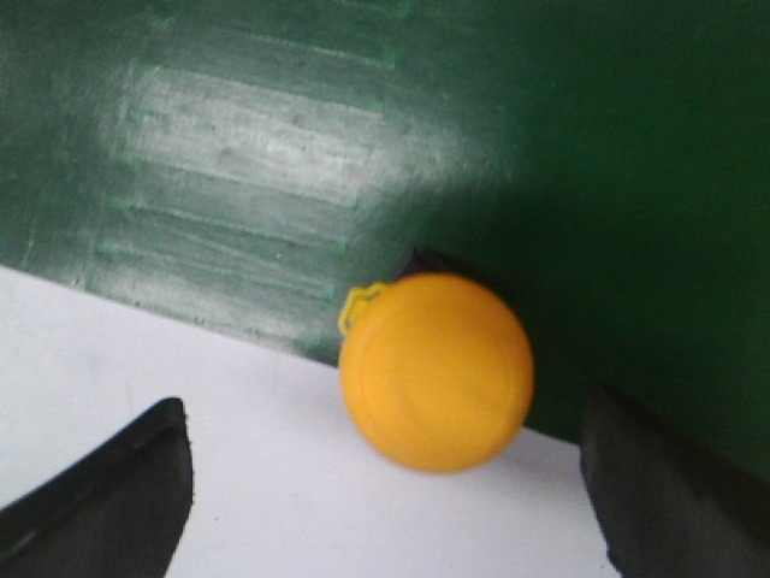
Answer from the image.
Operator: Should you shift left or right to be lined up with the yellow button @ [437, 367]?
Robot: right
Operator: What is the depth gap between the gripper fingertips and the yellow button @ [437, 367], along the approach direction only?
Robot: around 2.9 cm
